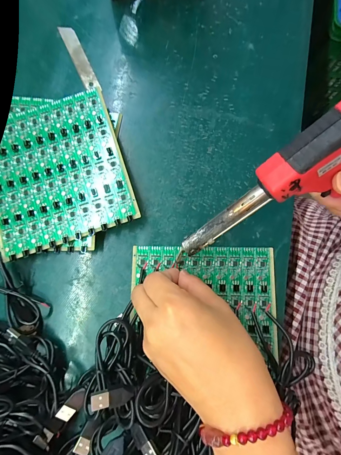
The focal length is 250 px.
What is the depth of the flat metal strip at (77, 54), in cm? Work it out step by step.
Endpoints: (64, 27), (93, 88)
Physical size: about 8.1 cm
Size in the image = sqrt((93 - 64)^2 + (88 - 27)^2) = 68 px
Distance = focal length * physical size / size in the image = 250 * 8.1 / 68 = 29.8 cm
